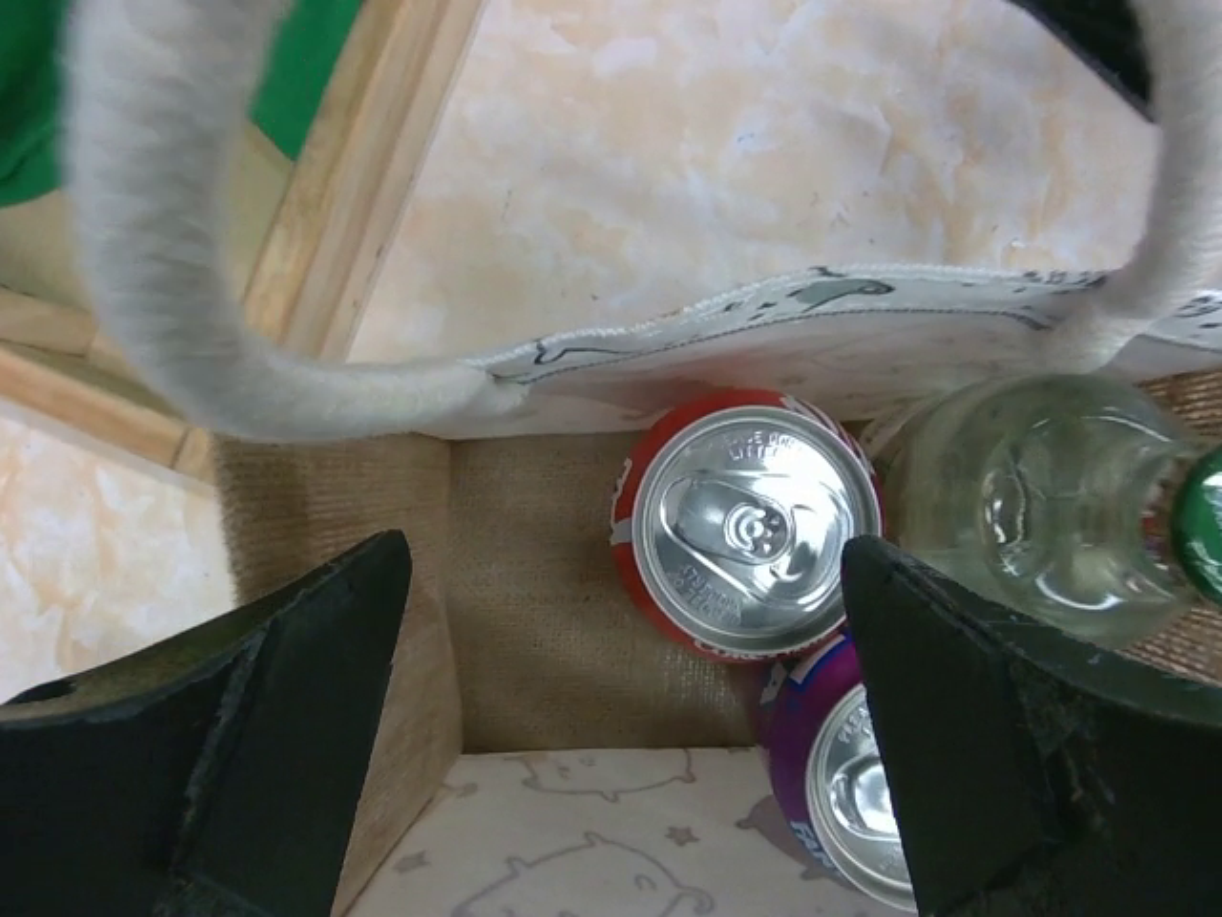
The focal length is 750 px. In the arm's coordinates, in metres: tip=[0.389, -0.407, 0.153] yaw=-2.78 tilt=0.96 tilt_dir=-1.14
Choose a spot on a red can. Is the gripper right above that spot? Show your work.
Red can: at (749, 526)
Going straight down, the gripper lands at: (633, 552)
Error right in the image ≈ 0.026 m
Error up in the image ≈ 0.005 m
Image right, in the arm's axes = (cos(yaw), sin(yaw)) = (cos(-2.78), sin(-2.78)) = (-0.935, -0.354)
Image up, in the arm's axes = (-sin(yaw), cos(yaw)) = (0.354, -0.935)
Move = error right × image right + error up × image up = 0.026 × (-0.935, -0.354) + 0.005 × (0.354, -0.935) = (-0.023, -0.014) m
Goal = tip + move = (0.389, -0.407) + (-0.023, -0.014) = (0.366, -0.421) m
Length of the move = √((-0.023)² + (-0.014)²) = 0.027 m
Lined up (within 0.02 m)? 0.027 ≥ 0.02, so no
